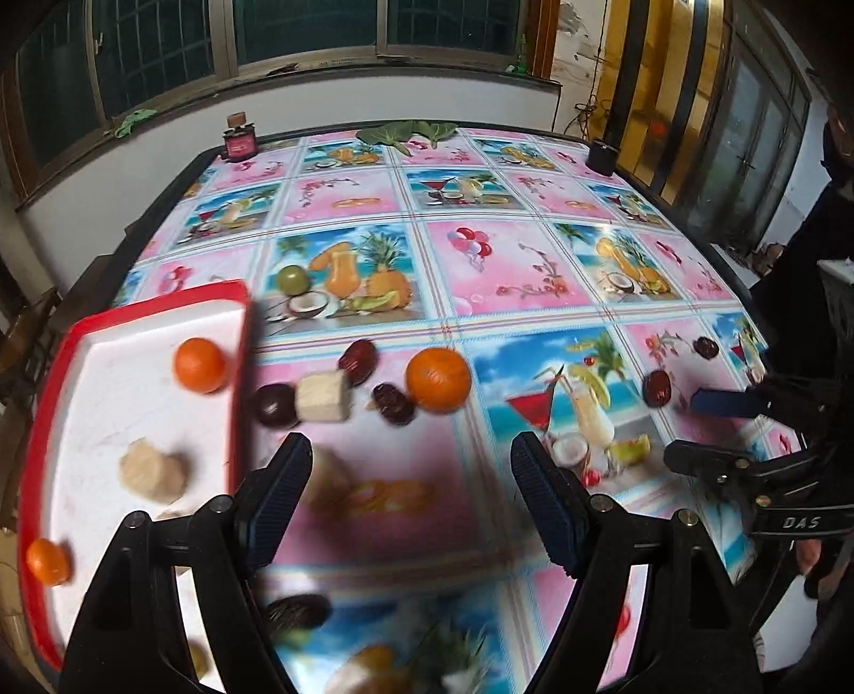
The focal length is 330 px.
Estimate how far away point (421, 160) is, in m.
0.426
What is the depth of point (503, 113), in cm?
111.2
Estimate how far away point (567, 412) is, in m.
0.190
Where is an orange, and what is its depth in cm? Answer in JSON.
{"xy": [437, 372], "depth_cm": 17.2}
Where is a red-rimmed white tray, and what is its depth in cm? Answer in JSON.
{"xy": [134, 391], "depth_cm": 18.0}
